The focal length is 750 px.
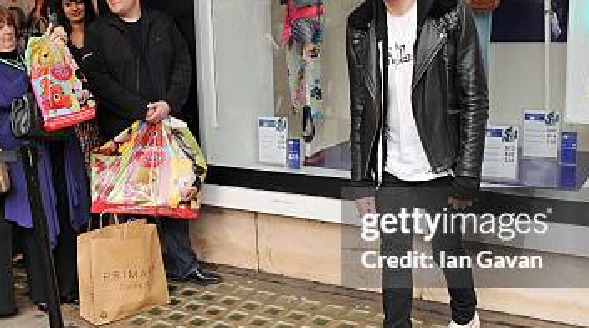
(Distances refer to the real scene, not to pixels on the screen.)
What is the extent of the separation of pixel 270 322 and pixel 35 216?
1.25 metres

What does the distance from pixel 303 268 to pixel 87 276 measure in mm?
1231

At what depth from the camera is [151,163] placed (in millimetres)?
3974

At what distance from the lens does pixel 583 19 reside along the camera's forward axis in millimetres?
3621

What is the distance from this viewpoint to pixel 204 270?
14.6 ft

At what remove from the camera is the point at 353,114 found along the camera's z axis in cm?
313

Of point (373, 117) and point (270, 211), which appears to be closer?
point (373, 117)

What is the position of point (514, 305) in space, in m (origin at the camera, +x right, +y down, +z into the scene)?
(1.06, 0.68, 3.72)

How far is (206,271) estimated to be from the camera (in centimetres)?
442

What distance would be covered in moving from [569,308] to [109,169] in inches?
93.6

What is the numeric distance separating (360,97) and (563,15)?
1550mm

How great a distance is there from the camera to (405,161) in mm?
3024

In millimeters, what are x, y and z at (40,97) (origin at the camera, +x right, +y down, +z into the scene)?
(-1186, -309, 3427)

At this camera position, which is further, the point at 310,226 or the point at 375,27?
the point at 310,226

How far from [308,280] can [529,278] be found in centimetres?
120

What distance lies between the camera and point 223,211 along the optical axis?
450 centimetres

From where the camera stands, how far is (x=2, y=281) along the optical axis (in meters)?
3.83

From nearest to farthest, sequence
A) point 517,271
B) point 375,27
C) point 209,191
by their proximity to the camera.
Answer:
point 375,27 → point 517,271 → point 209,191

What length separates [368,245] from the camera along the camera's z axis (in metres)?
4.03

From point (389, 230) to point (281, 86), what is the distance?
73.4 inches

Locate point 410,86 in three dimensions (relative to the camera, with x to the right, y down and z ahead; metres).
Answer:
(0.45, -0.30, 2.95)

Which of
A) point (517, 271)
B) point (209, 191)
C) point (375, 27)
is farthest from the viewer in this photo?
point (209, 191)

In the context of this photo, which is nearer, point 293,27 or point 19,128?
point 19,128
